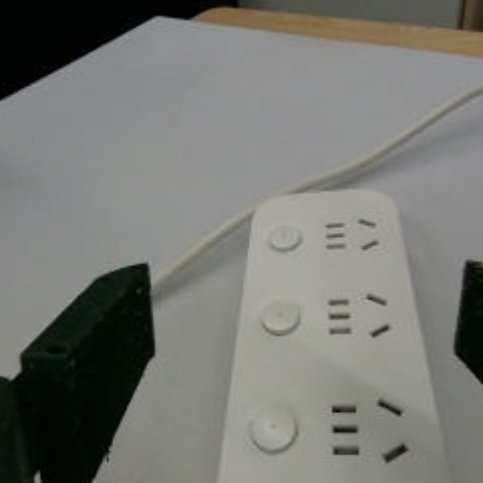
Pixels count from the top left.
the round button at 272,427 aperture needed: 14 mm.
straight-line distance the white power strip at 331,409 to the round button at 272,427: 19 mm.
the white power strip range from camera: 140 mm.
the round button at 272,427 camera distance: 138 mm.
